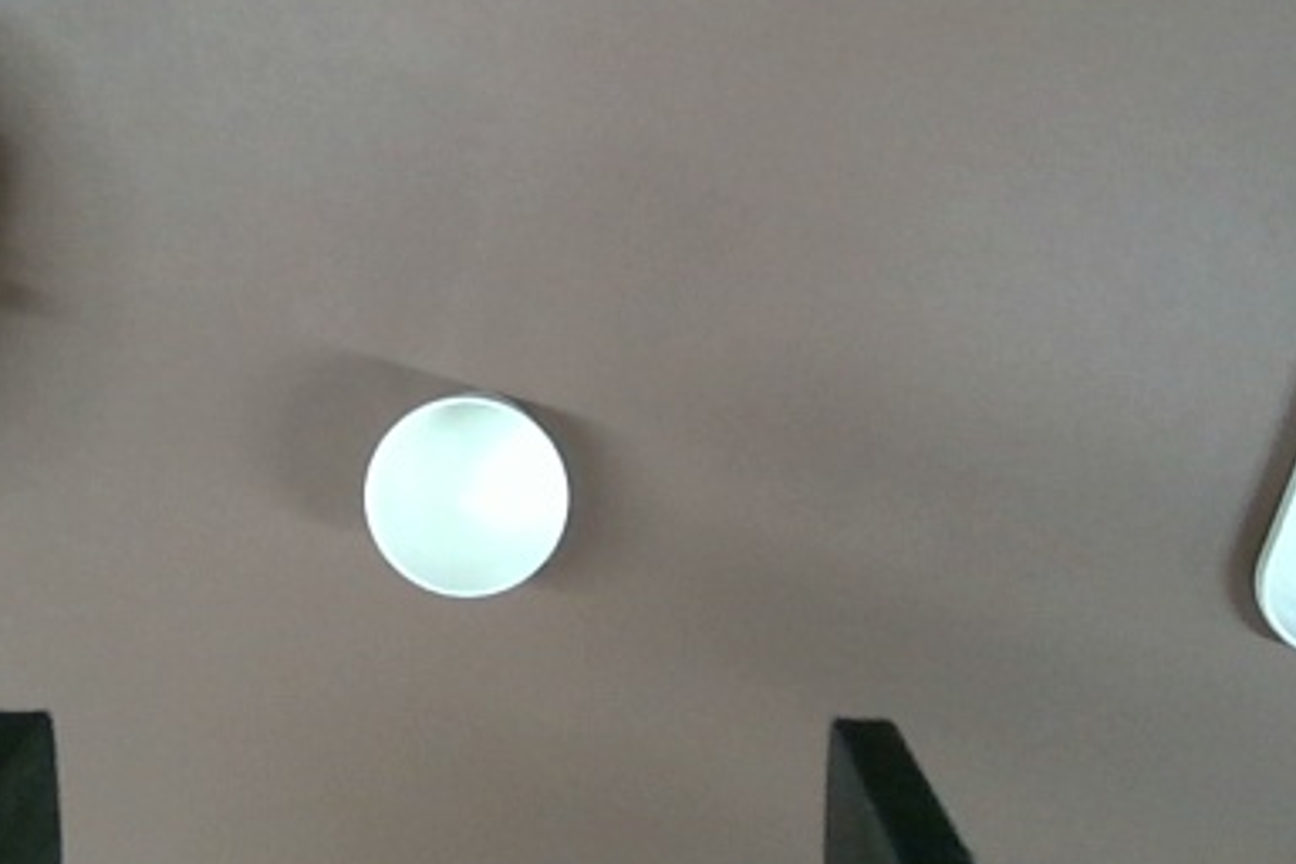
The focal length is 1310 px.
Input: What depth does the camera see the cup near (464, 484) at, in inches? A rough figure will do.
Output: 20 in.
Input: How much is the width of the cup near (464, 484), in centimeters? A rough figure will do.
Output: 8 cm.
